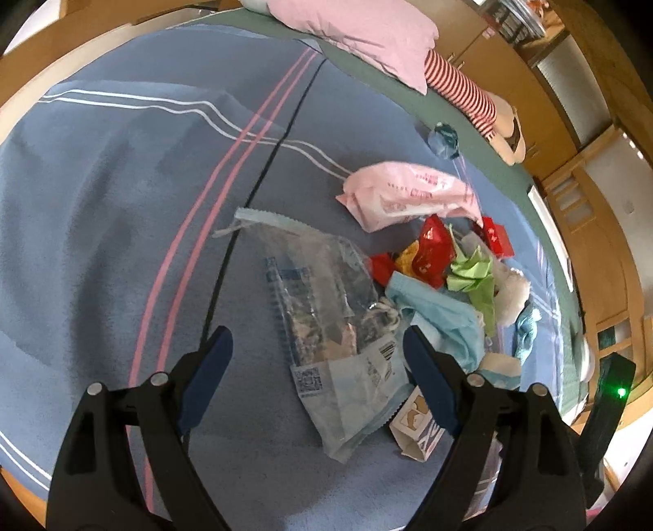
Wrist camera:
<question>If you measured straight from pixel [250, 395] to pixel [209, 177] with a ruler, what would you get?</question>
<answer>approximately 14.6cm</answer>
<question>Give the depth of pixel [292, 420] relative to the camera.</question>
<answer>approximately 12.5cm</answer>
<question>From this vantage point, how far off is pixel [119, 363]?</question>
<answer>approximately 9.5cm</answer>
